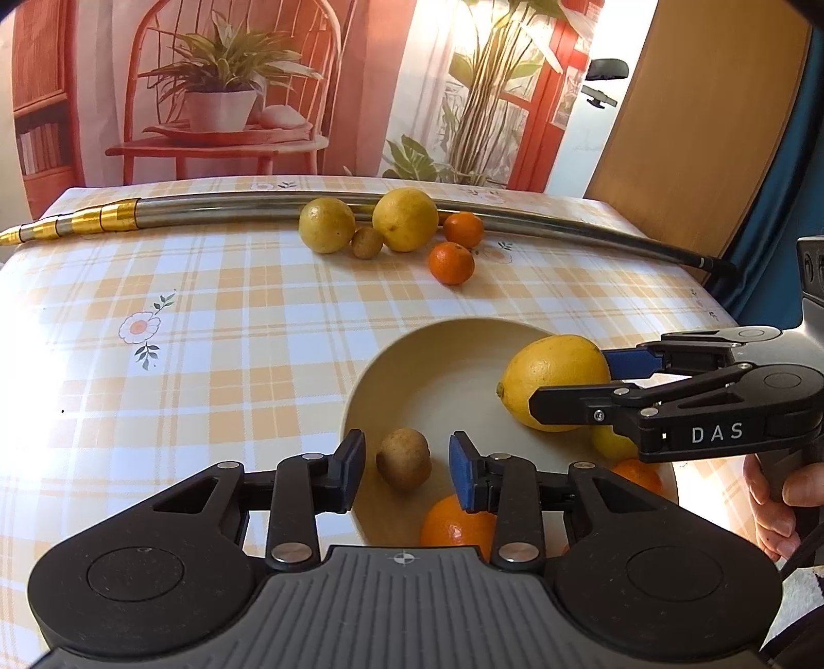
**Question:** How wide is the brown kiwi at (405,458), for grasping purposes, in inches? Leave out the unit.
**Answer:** 1.0

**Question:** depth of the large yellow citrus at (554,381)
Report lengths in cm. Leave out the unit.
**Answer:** 18.5

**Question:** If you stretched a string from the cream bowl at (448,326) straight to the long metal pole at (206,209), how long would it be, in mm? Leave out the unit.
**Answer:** 243

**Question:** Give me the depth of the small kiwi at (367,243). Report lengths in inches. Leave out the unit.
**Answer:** 11.9

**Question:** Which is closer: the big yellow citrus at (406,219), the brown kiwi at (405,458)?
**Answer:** brown kiwi

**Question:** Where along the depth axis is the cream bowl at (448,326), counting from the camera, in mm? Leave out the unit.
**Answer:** 232

